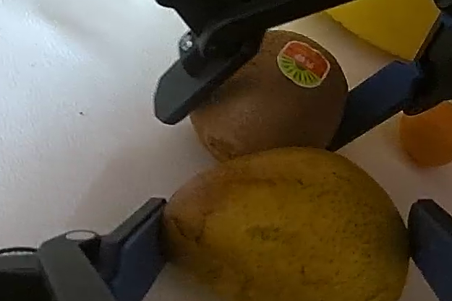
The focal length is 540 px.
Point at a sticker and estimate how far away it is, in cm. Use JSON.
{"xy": [299, 58], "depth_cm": 18.5}
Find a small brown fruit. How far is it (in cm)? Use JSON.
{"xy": [286, 97], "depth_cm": 17.5}
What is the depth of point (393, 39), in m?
0.304
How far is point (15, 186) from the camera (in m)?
0.147
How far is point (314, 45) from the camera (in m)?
0.194
